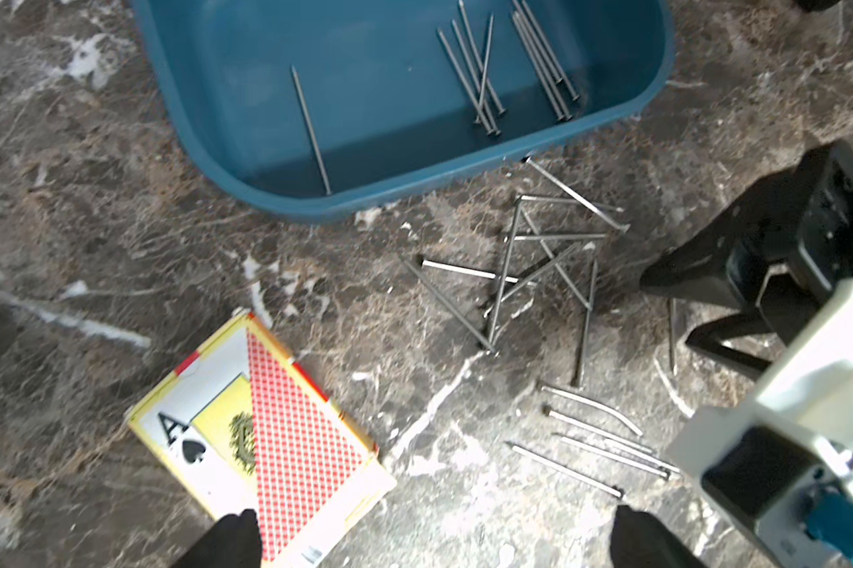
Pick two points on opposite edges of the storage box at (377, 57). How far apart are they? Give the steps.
True size ≈ 24.0 cm
Endpoints: (147, 57), (674, 57)
Apparent size = 674 - 147 = 527 px
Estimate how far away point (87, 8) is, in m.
0.234
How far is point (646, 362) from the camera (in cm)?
27.3
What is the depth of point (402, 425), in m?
0.237
